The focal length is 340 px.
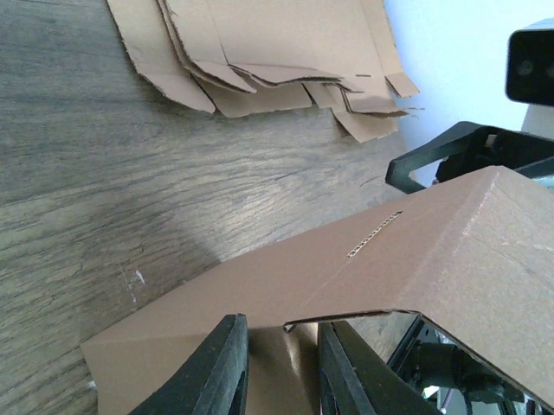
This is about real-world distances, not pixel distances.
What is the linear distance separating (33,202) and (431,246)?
0.24 metres

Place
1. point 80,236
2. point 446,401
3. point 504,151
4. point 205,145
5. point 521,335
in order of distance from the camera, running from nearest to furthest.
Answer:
point 521,335 → point 504,151 → point 80,236 → point 205,145 → point 446,401

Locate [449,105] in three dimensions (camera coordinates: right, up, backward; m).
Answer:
(0.346, 0.216, -0.688)

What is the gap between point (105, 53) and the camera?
27.6 cm

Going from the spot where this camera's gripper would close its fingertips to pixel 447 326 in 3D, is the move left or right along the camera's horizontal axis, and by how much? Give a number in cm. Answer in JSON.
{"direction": "right", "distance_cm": 3.7}

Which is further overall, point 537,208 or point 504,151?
point 504,151

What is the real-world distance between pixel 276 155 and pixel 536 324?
34.6cm

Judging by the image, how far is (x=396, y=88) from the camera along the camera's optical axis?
2.203 feet

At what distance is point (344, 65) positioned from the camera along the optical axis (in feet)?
1.86

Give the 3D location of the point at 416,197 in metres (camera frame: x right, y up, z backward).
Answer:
(0.065, 0.006, -0.162)

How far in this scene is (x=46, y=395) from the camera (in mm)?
205

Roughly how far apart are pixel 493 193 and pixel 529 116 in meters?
0.14

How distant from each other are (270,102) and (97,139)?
0.20 m

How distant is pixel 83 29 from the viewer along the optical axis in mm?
268

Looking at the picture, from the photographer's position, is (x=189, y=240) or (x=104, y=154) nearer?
(x=104, y=154)

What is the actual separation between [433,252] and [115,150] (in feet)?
0.82

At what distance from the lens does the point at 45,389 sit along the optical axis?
0.20m

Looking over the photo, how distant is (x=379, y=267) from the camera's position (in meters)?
0.11

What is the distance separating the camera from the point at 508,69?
0.655 feet

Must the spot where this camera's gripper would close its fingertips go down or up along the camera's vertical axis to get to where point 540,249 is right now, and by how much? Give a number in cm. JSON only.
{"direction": "up", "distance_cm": 2.3}

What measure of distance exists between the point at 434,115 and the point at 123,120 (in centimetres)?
64.1

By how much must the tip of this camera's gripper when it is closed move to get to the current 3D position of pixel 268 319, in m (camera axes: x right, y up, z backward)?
(-0.004, 0.003, -0.004)

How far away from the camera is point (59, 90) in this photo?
0.804 feet

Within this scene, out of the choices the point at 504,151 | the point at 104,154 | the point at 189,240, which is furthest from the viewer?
the point at 189,240

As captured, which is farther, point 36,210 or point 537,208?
point 36,210

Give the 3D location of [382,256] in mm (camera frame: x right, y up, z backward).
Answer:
(34, -15, -113)

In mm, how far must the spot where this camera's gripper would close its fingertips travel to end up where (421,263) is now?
44
